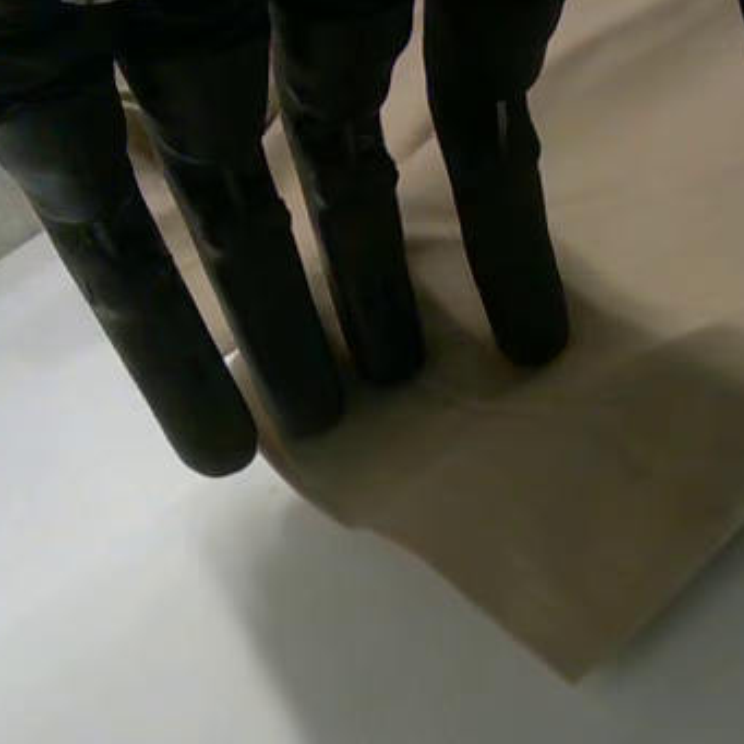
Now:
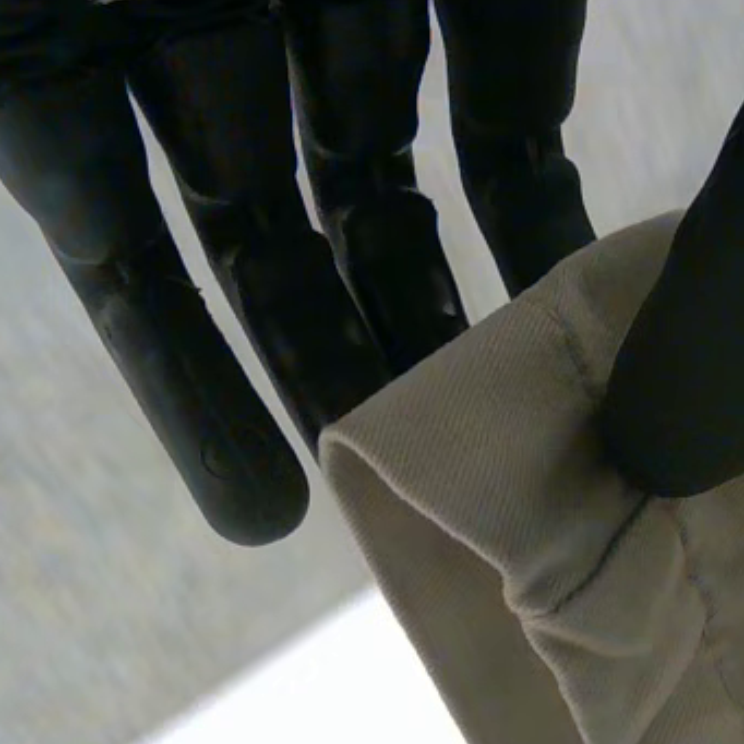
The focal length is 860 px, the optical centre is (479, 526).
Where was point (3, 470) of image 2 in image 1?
out of view
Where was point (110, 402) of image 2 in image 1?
out of view
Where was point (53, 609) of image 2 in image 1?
out of view
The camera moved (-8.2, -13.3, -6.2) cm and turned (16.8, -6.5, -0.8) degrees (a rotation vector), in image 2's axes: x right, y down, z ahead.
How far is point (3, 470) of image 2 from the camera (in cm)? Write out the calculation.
Same point in image 1: out of view, so can't triangulate
Depth by eye ≈ 67.0 cm
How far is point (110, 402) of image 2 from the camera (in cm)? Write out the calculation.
Same point in image 1: out of view, so can't triangulate
Depth by eye ≈ 69.2 cm
